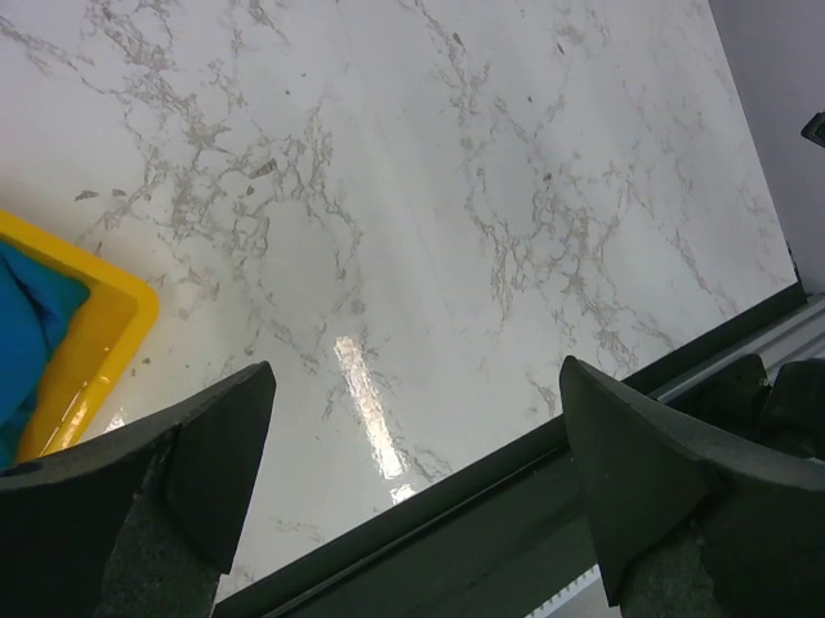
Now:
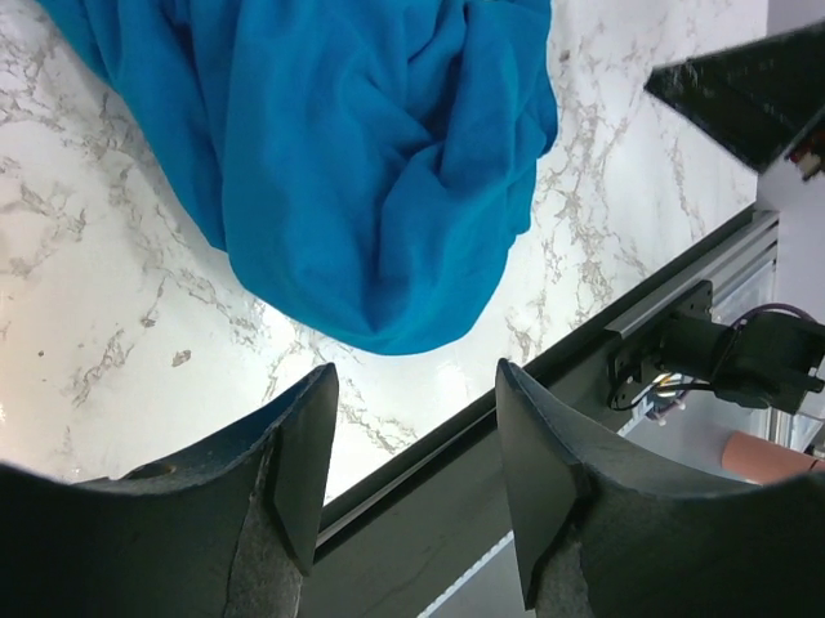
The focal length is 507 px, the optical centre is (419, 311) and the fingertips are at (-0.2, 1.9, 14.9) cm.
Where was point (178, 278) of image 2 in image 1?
[269, 325]
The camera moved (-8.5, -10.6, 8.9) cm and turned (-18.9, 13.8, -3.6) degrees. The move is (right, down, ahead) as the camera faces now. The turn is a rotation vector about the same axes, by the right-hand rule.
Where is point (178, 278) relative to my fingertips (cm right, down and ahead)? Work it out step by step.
In image 1: (269, 325)
Lens distortion: small
Corrected for the turn = (269, 325) rotated by (18.9, -13.8, 3.6) degrees = (114, 128)
Shift in y = 128 - 278 = -150 px
Pixels from centre = 128 - 311 = -183 px
Depth = (focal length * move down - pixels from centre * move ahead) / shift = (507 * (-10.6) - (-183) * 8.9) / (-150) = (-5374.2 - (-1628.7)) / (-150) = -3745.5 / (-150) = 25.0 cm
Right of the camera: about -12.0 cm
Down from the camera: about -1.6 cm
Offset = (right, down, depth) - fingertips = (-12.0, -1.6, 25.0) - (-0.2, 1.9, 14.9) = (-11.8, -3.5, 10.1) cm
Between the fingers? no
